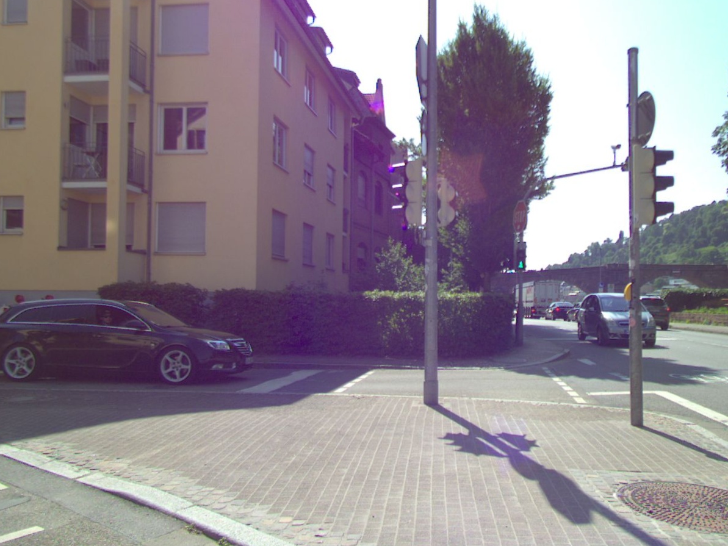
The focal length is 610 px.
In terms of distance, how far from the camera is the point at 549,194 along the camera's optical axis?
949 inches

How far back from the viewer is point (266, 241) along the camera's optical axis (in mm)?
18096

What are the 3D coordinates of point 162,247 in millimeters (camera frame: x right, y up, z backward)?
(-5662, 688, -17811)

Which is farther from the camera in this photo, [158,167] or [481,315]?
[158,167]

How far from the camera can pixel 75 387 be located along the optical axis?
33.3 ft

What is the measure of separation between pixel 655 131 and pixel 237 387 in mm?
7473

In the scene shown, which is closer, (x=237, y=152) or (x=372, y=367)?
(x=372, y=367)

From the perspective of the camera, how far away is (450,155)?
19751 millimetres

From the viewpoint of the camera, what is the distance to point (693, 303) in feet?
131

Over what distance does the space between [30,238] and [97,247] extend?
173 centimetres

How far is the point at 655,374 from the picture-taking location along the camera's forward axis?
11549 millimetres

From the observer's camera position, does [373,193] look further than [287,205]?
Yes

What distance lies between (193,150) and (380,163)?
1268 cm

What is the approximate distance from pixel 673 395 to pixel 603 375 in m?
2.81

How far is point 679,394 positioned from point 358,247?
22.2m

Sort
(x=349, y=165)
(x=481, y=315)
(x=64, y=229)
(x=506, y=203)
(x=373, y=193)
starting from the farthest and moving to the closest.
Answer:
(x=373, y=193), (x=349, y=165), (x=506, y=203), (x=64, y=229), (x=481, y=315)

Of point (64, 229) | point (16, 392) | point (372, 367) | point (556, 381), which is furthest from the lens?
point (64, 229)

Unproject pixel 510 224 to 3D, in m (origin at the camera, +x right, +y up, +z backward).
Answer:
(4.73, 1.52, -19.27)

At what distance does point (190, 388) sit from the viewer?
1039cm

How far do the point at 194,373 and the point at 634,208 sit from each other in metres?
7.51

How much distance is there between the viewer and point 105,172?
16.9 metres

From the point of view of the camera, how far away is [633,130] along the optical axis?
21.6 ft

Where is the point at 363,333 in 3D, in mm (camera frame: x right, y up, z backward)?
(20, -1466, -15217)
